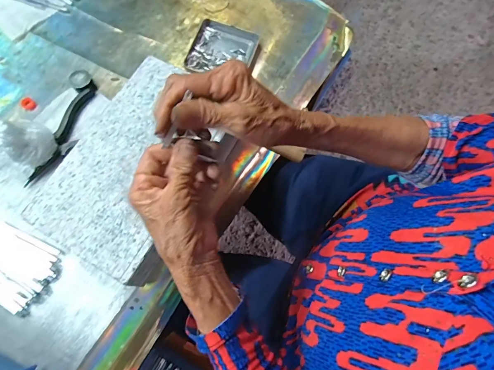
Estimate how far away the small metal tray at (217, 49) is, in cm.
49.5
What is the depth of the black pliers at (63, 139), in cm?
44.1
